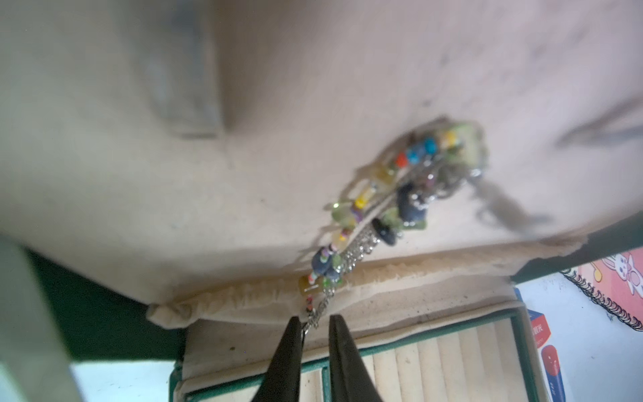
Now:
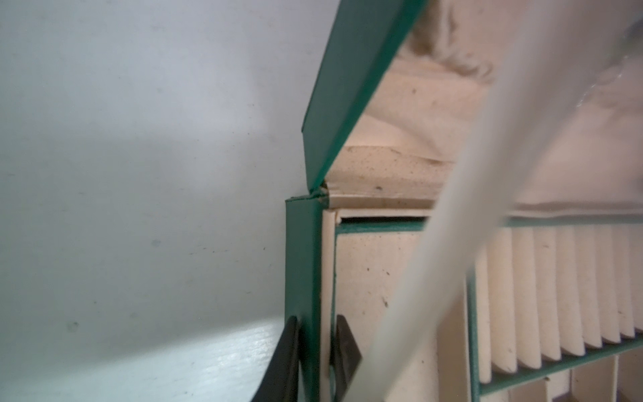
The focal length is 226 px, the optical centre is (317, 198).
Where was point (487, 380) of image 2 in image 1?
out of view
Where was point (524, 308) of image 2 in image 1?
out of view
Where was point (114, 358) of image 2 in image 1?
out of view
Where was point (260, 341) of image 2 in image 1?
out of view
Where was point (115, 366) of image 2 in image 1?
out of view
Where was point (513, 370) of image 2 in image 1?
out of view
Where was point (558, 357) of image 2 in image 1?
out of view
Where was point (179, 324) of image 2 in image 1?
out of view
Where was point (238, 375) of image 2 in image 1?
out of view
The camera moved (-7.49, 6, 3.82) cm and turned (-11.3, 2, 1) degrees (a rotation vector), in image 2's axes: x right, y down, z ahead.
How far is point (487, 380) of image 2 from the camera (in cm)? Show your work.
In image 1: out of view, so can't triangulate
Depth by eye ≈ 12.4 cm
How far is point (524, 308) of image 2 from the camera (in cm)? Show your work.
In image 1: out of view, so can't triangulate
Depth by eye ≈ 13.4 cm
